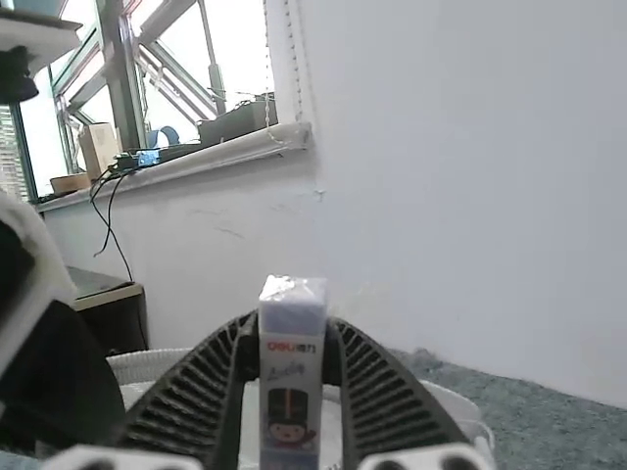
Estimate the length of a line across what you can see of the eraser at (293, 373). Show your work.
Physical size ≈ 1.6 cm
Edges: (260, 373), (321, 373)
Apparent size = 321 − 260 = 61 px
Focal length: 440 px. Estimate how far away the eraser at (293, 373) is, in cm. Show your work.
Distance from the camera = focal length × physical size ÷ apparent size = 440 × 1.6 ÷ 61 = 11.5 cm
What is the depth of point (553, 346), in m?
0.357
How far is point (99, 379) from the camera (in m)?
0.131
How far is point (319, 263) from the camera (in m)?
0.546
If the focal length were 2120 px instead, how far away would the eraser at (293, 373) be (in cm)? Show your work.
Distance from the camera = focal length × physical size ÷ apparent size = 2120 × 1.6 ÷ 61 = 55.6 cm
